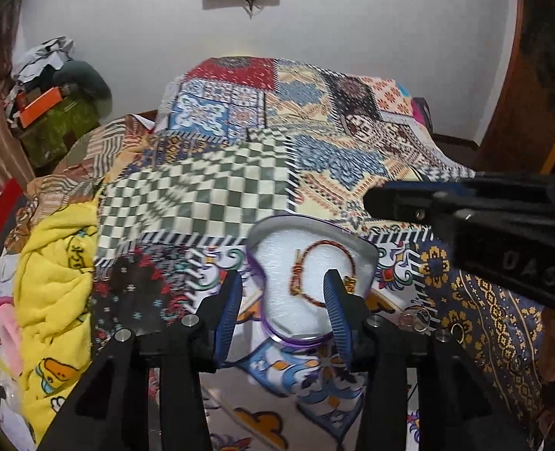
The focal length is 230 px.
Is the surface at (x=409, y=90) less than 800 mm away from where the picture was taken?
no
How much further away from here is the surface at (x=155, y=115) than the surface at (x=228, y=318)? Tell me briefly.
By about 624 mm.
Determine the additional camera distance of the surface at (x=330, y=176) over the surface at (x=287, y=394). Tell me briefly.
Looks like 116 mm.
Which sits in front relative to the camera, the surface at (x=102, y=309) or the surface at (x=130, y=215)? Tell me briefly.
The surface at (x=102, y=309), it seems.
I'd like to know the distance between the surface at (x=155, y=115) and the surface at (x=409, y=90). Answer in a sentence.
That's roughly 1570 mm.
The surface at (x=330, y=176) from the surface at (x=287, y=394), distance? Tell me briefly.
Close to 205 mm.
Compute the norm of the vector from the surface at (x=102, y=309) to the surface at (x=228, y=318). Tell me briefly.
roughly 200 mm
